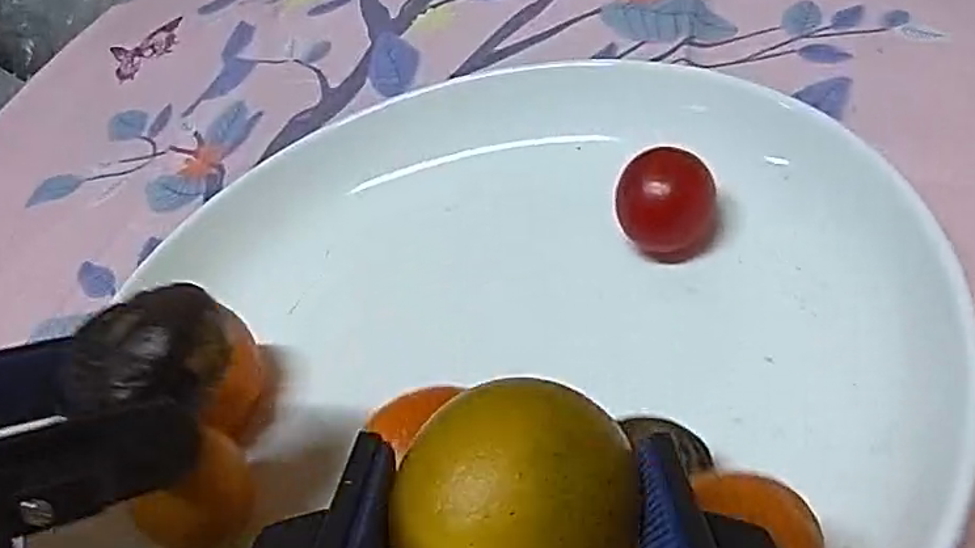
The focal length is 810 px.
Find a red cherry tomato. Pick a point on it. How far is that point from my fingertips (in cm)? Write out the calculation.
Where the fingertips would meet: at (524, 474), depth ≈ 12.9 cm
Red cherry tomato: at (669, 190), depth ≈ 22.6 cm
Ahead = object depth - fingertip depth = 22.6 - 12.9 = 9.7 cm
Right of the fingertips ≈ 4.2 cm
Down from the fingertips ≈ -5.4 cm
Distance = √(ahead² + right² + down²) = √(9.7² + 4.2² + (-5.4)²) = 11.9 cm
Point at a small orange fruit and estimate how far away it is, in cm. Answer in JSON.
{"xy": [195, 515], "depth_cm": 18.0}
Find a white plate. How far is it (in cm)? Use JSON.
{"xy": [435, 237], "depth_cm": 27.2}
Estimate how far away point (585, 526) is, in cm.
10.4
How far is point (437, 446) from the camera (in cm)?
10.9
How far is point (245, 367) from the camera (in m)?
0.223
